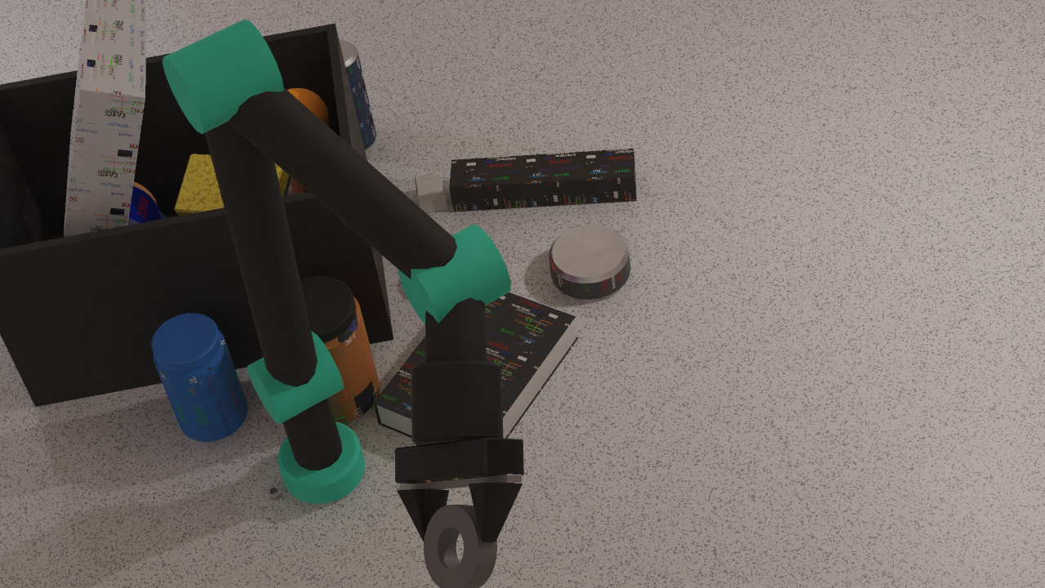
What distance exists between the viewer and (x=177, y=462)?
71.52 inches

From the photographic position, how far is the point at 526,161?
200.3cm

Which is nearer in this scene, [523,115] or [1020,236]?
[1020,236]

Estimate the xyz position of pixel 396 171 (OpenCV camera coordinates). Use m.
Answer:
(-0.145, -0.141, 2.072)

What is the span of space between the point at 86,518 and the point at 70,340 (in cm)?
18.1

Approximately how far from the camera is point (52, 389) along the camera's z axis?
6.145 ft

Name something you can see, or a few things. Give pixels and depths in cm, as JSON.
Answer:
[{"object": "jar", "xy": [199, 377], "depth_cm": 175.3}, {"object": "box", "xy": [106, 116], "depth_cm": 169.2}]

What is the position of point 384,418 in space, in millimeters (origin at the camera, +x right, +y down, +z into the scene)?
(-139, 125, 1811)

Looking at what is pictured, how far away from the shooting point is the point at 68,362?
1.85m

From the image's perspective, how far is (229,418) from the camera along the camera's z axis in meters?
1.81

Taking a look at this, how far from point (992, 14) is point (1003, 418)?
611 millimetres

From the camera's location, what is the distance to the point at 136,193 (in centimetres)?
187.8

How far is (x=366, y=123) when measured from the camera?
207.3 cm

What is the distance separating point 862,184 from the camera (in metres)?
1.98

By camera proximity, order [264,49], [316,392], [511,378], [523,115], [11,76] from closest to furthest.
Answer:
[264,49], [316,392], [511,378], [523,115], [11,76]

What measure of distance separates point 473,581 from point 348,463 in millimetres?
392

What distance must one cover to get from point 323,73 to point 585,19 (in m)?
0.41

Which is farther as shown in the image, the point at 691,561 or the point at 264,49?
the point at 691,561
